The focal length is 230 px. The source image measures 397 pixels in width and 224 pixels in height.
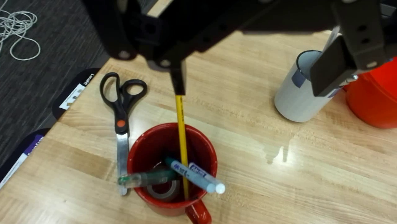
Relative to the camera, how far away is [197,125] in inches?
13.31

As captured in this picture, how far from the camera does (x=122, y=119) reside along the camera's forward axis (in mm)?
327

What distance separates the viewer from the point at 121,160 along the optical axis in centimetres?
30.0

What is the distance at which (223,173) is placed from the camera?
0.308 m

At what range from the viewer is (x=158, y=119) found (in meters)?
0.344

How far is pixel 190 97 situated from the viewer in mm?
359

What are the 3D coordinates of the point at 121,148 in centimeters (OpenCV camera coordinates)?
(-10.5, 4.8, 30.7)

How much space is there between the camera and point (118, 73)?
0.380 metres

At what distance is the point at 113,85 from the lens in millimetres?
369

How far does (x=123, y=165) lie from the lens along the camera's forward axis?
298 millimetres

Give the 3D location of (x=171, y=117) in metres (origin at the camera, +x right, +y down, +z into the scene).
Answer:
(-0.042, 0.007, 0.347)
